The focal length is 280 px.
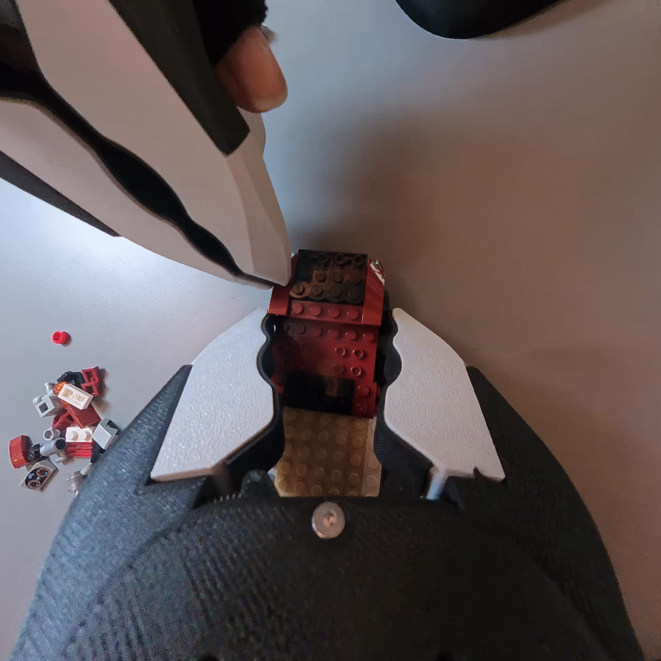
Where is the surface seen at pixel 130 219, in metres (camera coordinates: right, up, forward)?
(-0.067, 0.037, 0.093)

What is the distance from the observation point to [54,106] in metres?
0.069

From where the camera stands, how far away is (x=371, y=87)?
0.549 ft

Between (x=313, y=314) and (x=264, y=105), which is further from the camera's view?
(x=313, y=314)

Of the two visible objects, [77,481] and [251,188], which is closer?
[251,188]

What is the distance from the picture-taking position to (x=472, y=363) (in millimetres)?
145

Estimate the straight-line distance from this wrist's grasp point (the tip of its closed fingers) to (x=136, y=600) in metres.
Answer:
0.118

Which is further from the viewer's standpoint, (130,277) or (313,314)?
(130,277)

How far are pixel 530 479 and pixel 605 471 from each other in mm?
120

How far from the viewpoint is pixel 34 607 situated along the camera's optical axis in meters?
0.122

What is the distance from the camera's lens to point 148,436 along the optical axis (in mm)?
68

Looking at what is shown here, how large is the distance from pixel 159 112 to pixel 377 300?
0.289ft

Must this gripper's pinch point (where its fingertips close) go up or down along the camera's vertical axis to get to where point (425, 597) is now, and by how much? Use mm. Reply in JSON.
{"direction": "down", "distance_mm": 49}

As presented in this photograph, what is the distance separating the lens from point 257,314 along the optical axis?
4.65 inches

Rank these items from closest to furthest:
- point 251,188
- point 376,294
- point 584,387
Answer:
point 251,188, point 376,294, point 584,387

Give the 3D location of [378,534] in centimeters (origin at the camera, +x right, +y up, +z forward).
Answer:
(0.8, -3.5, 4.8)

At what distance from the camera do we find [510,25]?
0.162 m

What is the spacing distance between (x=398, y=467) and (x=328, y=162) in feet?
0.545

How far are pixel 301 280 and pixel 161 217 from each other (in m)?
0.056

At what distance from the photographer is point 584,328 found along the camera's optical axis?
0.141 metres

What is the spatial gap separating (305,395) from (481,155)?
16.3 centimetres

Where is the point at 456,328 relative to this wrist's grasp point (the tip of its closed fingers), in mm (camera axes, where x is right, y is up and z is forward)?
(68, -8, 4)

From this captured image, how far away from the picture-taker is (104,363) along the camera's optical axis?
0.166m

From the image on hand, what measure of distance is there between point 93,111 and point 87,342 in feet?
0.492

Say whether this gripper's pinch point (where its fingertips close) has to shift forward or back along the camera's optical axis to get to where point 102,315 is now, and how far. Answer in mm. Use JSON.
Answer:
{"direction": "forward", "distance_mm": 25}

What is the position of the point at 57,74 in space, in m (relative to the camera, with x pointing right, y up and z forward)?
(-0.060, 0.056, 0.061)

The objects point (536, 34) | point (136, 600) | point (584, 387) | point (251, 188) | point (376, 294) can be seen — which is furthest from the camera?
point (536, 34)
